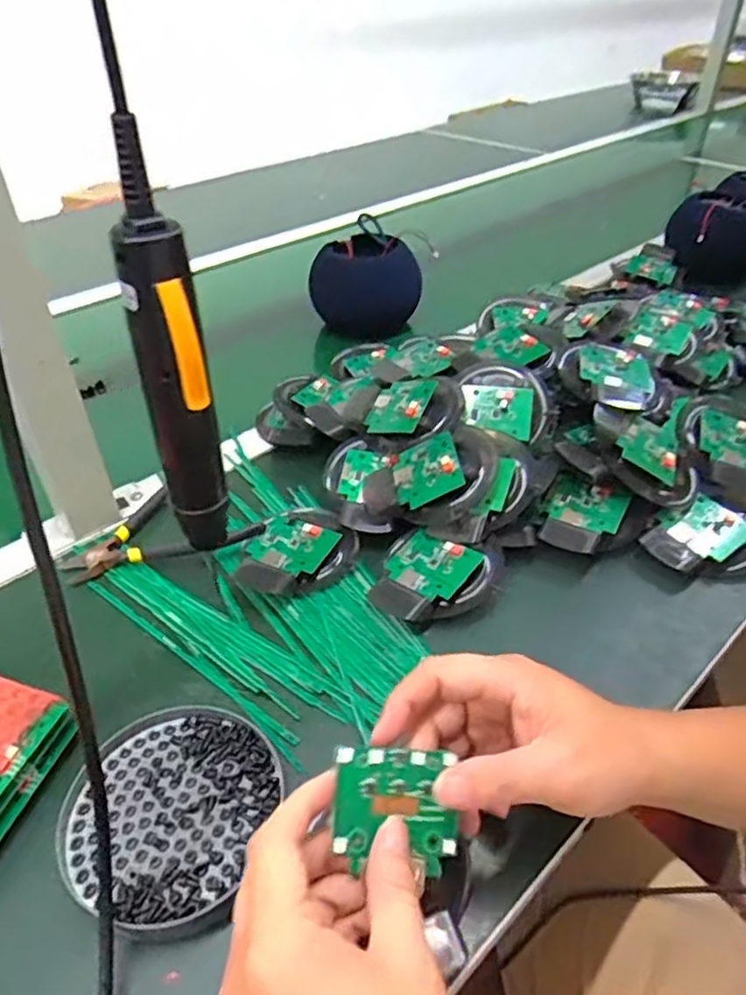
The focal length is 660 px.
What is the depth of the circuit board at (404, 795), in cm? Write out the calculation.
Edges: (427, 751), (427, 879)
True size across the view ≈ 5.9 cm
Size in pixels = 879 - 751 = 128 px
Depth = focal length * true size / size in pixels = 660 * 5.9 / 128 = 30.4 cm
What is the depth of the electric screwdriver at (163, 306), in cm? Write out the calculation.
Edges: (121, 113), (212, 547)
True size across the view ≈ 21.5 cm
Size in pixels = sqrt((212 - 121)^2 + (547 - 113)^2) = 443 px
Depth = focal length * true size / size in pixels = 660 * 21.5 / 443 = 32.0 cm
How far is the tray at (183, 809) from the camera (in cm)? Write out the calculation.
Edges: (170, 708), (170, 941)
True size across the view ≈ 12.5 cm
Size in pixels = 941 - 708 = 233 px
Depth = focal length * true size / size in pixels = 660 * 12.5 / 233 = 35.4 cm
